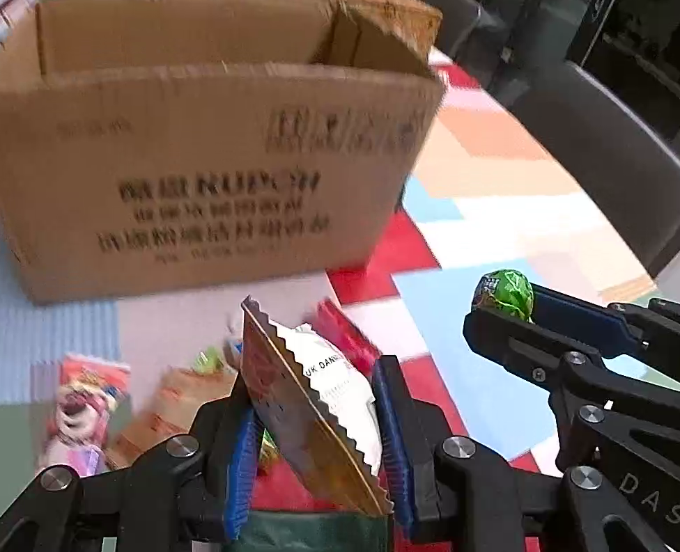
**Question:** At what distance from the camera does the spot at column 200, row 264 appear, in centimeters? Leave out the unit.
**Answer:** 24.4

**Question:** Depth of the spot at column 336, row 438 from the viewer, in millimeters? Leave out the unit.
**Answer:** 81

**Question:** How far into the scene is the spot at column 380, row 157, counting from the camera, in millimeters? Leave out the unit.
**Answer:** 225

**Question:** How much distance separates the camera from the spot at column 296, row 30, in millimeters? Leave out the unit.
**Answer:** 284

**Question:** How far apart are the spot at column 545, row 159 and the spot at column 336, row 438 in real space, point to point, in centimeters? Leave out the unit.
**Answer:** 56.6

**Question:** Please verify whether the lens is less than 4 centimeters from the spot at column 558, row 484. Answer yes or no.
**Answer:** No

